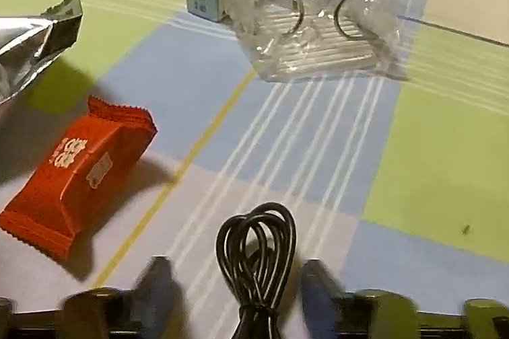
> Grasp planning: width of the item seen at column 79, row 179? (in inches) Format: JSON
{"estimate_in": 1}
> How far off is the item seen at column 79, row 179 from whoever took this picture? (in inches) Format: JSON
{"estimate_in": 7}
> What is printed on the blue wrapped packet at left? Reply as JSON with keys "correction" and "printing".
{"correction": "The packet is red, not blue", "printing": "white markings"}
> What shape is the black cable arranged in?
Bundled loops
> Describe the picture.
A red wrapped packet, a tied black cable, a clear plastic bag and part of a silvery packet lie on a checked and striped cloth, with blurry gripper parts along the bottom edge.
